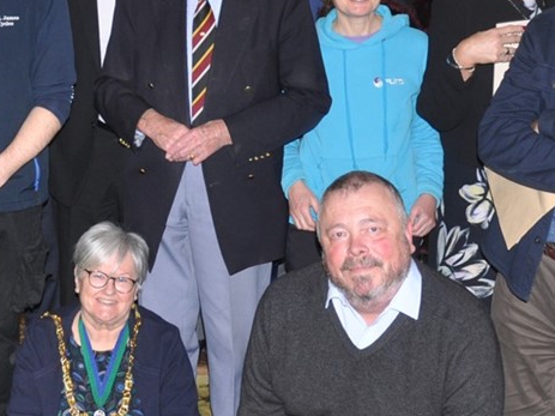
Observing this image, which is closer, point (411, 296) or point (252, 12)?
point (411, 296)

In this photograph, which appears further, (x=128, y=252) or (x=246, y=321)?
(x=246, y=321)

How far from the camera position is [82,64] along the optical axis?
4025 mm

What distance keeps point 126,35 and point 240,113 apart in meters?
0.40

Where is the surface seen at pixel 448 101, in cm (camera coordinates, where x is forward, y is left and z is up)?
(390, -46, 30)

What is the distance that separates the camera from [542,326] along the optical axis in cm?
369

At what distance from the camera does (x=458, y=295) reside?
10.4ft

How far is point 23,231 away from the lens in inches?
153

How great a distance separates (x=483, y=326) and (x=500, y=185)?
0.66m

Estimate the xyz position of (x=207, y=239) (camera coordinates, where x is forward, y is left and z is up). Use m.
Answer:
(3.94, 0.20, -0.09)

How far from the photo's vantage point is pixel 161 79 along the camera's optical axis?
12.7 feet

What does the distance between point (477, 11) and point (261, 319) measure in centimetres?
119

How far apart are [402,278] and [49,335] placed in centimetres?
90

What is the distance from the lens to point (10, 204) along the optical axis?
382cm

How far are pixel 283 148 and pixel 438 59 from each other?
20.0 inches

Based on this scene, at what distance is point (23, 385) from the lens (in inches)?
133

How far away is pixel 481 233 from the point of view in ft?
13.1

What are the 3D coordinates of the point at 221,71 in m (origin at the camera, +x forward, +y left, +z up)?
(3.90, 0.16, 0.39)

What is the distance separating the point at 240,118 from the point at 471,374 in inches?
42.1

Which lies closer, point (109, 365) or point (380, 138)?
point (109, 365)

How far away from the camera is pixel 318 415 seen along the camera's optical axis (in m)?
3.19
